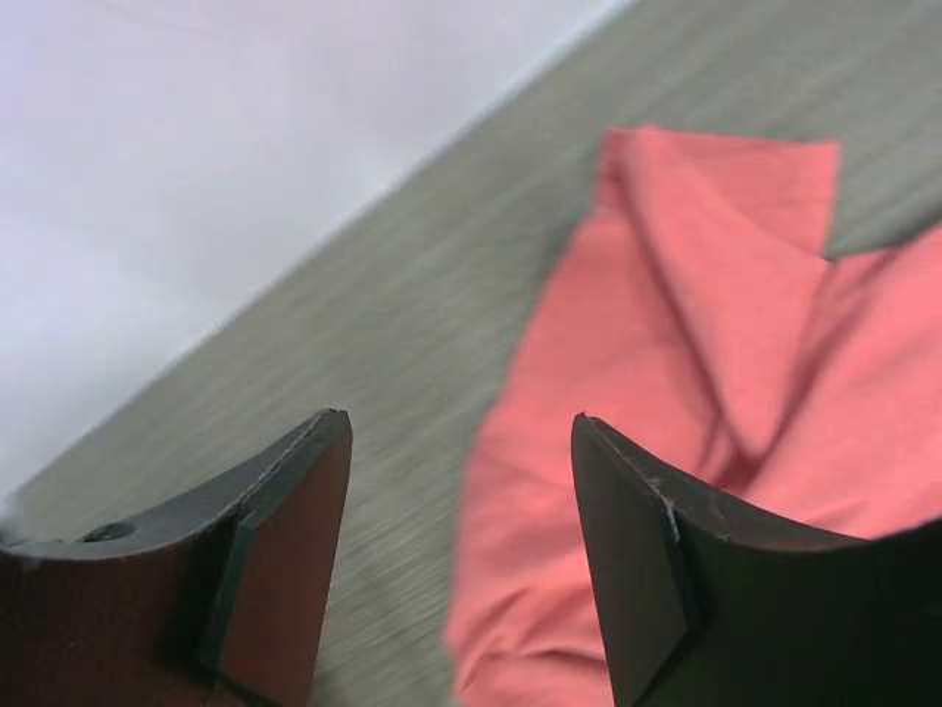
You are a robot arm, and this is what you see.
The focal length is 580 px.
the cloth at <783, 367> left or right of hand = right
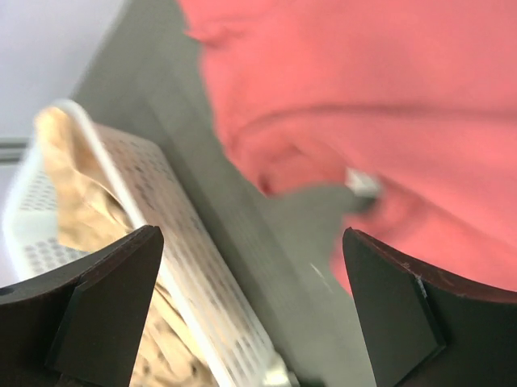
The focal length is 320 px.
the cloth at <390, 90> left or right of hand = right
